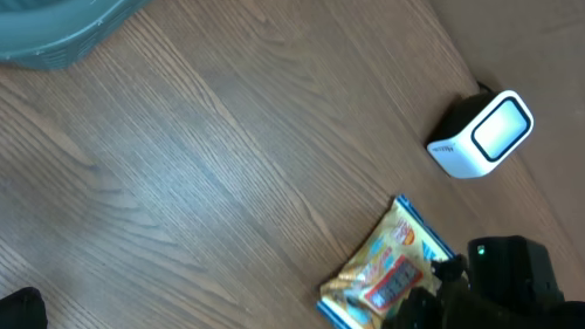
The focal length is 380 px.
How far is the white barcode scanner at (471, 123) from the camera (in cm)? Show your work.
True span: about 11.0 cm
Edge pixels: (453, 105), (506, 157)
Span in the image = sqrt((506 - 453)^2 + (157 - 105)^2) = 74 px
Depth = focal length * true span / span in the image = 380 * 11.0 / 74 = 56.5 cm
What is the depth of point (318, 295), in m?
0.537
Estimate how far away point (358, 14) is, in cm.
54.8
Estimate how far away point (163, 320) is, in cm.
45.7
